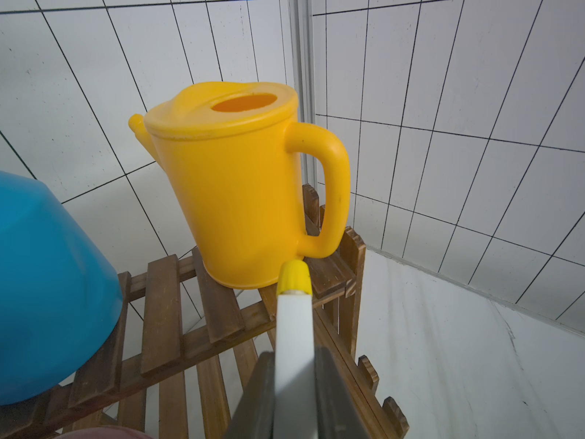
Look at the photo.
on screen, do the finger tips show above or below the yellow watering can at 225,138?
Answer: below
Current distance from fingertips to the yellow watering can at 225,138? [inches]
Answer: 3.7 inches
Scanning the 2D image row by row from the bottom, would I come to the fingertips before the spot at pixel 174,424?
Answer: no
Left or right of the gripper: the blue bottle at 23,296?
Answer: left
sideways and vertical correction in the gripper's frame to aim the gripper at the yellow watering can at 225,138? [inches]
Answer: 1.1 inches left, 2.7 inches up
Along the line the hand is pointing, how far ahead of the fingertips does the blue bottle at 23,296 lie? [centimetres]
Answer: 2.5 centimetres
